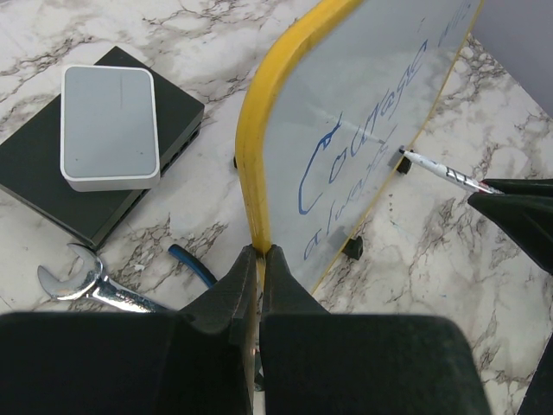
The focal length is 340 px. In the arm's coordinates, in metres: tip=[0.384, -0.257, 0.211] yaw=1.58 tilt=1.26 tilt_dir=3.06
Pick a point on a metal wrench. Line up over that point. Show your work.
Metal wrench: pixel (92, 284)
Going straight down, the gripper lands at: (264, 254)
Error right in the image ~ -0.106 m
Error up in the image ~ 0.011 m, ignoring height (the point only appears below the landing spot because of the viewpoint)
Image right, in the arm's axes = (cos(yaw), sin(yaw)) = (cos(1.58), sin(1.58)) = (-0.009, 1.000)
Image up, in the arm's axes = (-sin(yaw), cos(yaw)) = (-1.000, -0.009)
Move = error right * image right + error up * image up = -0.106 * (-0.009, 1.000) + 0.011 * (-1.000, -0.009) = (-0.010, -0.106) m
New position = tip + move = (0.384, -0.257) + (-0.010, -0.106) = (0.374, -0.363) m
Length of the move = sqrt((-0.010)**2 + (-0.106)**2) = 0.106 m
Already lined up (within 0.02 m)? 0.106 >= 0.02, so no
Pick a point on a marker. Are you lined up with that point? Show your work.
Marker: pixel (471, 185)
Going straight down, the gripper lands at: (264, 254)
Error right in the image ~ 0.182 m
Error up in the image ~ 0.081 m
Image right, in the arm's axes = (cos(yaw), sin(yaw)) = (cos(1.58), sin(1.58)) = (-0.009, 1.000)
Image up, in the arm's axes = (-sin(yaw), cos(yaw)) = (-1.000, -0.009)
Move = error right * image right + error up * image up = 0.182 * (-0.009, 1.000) + 0.081 * (-1.000, -0.009) = (-0.083, 0.181) m
New position = tip + move = (0.384, -0.257) + (-0.083, 0.181) = (0.301, -0.076) m
Length of the move = sqrt((-0.083)**2 + 0.181**2) = 0.199 m
Lined up (within 0.02 m)? 0.199 >= 0.02, so no
